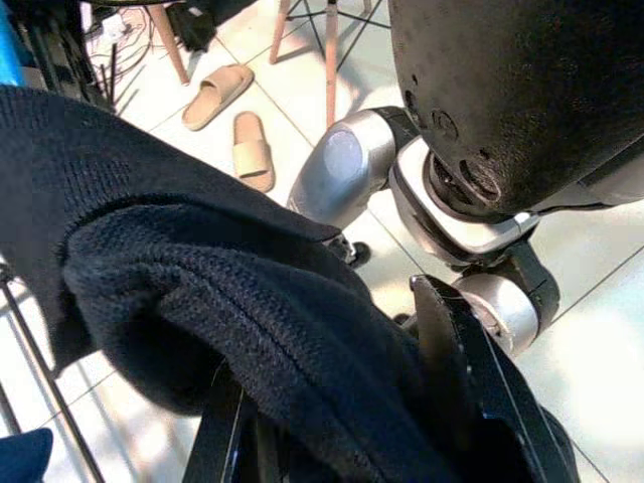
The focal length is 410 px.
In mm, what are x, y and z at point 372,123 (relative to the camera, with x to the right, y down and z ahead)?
(45, -111, 391)

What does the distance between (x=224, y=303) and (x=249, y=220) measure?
3.0 centimetres

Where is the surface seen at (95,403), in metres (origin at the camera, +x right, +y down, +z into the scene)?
(-0.507, 0.357, 0.911)

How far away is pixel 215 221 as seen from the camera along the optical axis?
0.077m

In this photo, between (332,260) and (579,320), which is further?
(579,320)

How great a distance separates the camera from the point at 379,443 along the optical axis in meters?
0.060

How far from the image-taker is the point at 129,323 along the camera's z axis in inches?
2.50

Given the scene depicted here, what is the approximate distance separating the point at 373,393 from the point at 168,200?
4.7 cm

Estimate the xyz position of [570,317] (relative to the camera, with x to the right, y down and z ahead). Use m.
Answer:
(0.530, 0.166, 0.895)

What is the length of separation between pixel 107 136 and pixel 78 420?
3.447ft

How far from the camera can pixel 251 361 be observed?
0.060m

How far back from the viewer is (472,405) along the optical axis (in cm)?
7.0

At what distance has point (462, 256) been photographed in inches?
13.78

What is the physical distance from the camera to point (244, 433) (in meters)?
0.066

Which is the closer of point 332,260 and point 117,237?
point 117,237

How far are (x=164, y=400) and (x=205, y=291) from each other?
0.041 metres

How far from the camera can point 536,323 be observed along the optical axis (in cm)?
35.9

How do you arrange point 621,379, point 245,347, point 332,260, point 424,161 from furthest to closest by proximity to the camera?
point 621,379
point 424,161
point 332,260
point 245,347

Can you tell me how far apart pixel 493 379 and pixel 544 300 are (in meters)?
0.332

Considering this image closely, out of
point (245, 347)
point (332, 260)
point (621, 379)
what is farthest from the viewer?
point (621, 379)

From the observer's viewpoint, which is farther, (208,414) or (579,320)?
(579,320)

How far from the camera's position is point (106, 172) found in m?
0.071

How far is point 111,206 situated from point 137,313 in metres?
0.018
